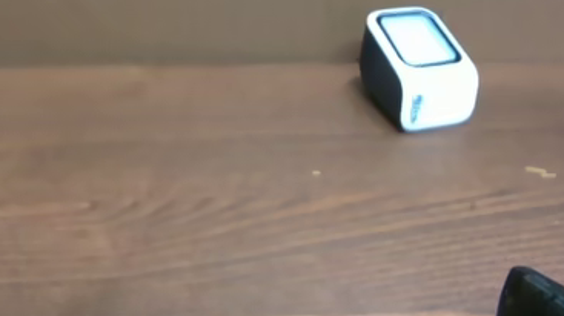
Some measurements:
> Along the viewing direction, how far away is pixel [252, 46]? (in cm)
roughly 64.4 cm
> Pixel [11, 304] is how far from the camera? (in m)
roughly 0.326 m
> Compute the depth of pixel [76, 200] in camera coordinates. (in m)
roughly 0.411 m
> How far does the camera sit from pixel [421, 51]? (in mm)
roughly 532 mm
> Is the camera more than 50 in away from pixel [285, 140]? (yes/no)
no
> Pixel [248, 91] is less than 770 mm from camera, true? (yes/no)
yes
